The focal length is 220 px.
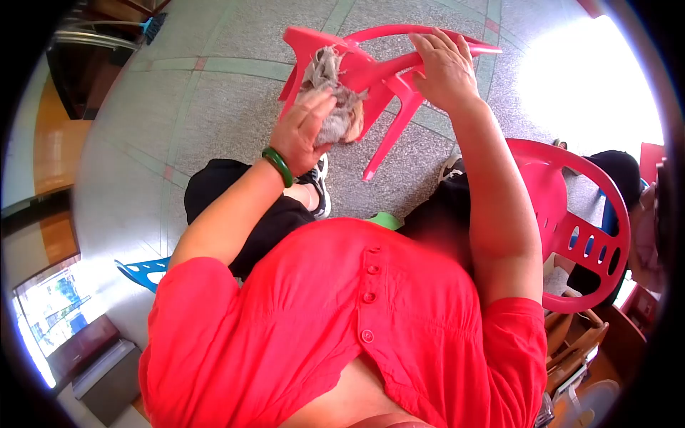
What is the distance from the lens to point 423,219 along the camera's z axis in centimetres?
40.1

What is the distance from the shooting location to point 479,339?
14.9 cm

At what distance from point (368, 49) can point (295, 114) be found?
598 millimetres

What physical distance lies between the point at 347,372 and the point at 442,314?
106 millimetres

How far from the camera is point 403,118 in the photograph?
474 millimetres

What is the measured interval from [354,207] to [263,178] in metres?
0.491

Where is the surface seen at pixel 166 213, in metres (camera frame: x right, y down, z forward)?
(-0.936, -0.006, 0.947)

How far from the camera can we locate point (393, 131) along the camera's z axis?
491 mm

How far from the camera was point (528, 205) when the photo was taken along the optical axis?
190 millimetres

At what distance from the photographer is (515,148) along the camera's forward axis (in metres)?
0.458

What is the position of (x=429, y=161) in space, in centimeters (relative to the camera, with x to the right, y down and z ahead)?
(32.7, -18.3, 70.1)

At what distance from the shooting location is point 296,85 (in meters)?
0.343

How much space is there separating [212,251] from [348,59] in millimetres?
363

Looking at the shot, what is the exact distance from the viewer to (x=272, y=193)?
0.342 meters

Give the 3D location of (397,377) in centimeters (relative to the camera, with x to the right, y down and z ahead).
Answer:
(5.4, 14.2, 14.7)

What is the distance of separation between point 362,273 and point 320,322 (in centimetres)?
7.5

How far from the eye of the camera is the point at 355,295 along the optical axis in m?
0.206
